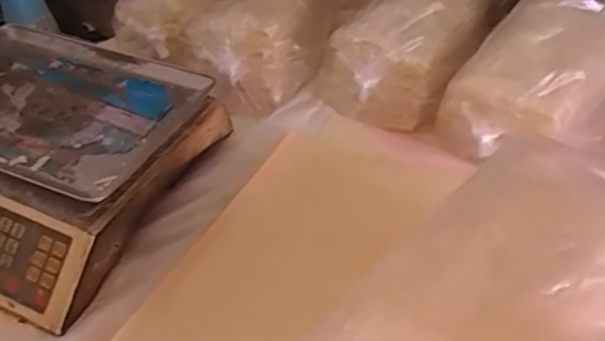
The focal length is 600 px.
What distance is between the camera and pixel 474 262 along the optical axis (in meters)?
0.387

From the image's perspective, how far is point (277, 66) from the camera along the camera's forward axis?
759mm

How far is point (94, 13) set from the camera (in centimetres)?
118.2

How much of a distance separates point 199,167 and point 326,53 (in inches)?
8.59

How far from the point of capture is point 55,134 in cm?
61.9

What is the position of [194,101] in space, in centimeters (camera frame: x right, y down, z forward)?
(-12.3, -7.7, 66.8)

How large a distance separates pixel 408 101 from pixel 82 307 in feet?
1.418

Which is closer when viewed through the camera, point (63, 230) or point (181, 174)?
point (63, 230)

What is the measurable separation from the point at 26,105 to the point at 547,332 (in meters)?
0.559

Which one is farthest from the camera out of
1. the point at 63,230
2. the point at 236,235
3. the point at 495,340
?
the point at 236,235

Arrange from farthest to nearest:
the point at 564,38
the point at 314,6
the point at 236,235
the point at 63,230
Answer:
the point at 314,6 > the point at 564,38 > the point at 236,235 > the point at 63,230

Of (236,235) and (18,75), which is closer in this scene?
(236,235)

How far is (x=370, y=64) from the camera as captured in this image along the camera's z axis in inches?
28.64

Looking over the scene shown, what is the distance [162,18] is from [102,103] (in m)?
0.196

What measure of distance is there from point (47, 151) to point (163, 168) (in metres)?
0.119

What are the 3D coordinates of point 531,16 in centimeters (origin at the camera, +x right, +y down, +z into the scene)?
(25.9, -17.6, 69.9)

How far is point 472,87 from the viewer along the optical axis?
2.187 feet

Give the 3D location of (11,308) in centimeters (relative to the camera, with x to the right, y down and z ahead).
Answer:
(-27.8, 13.2, 56.0)

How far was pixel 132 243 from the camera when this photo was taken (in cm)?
62.8

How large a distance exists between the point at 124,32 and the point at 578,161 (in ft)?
2.076

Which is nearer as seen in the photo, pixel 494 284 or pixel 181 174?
pixel 494 284

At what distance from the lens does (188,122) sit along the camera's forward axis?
657mm

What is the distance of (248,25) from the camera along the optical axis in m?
0.760
